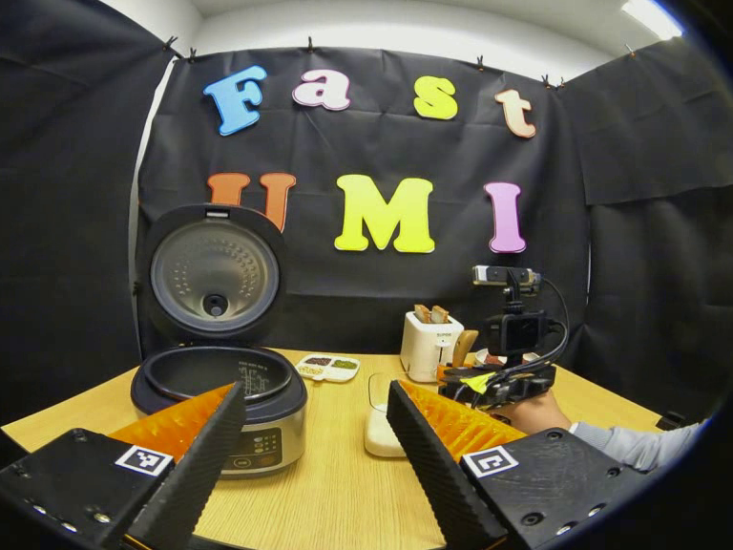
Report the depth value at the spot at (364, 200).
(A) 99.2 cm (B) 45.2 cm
A

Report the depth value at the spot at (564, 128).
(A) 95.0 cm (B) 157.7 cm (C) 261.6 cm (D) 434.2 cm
A

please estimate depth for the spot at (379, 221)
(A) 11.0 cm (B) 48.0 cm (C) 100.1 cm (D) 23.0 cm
C

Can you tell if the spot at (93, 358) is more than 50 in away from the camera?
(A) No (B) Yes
A

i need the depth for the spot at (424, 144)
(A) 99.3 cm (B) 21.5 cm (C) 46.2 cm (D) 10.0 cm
A

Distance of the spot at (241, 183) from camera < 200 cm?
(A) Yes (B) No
A

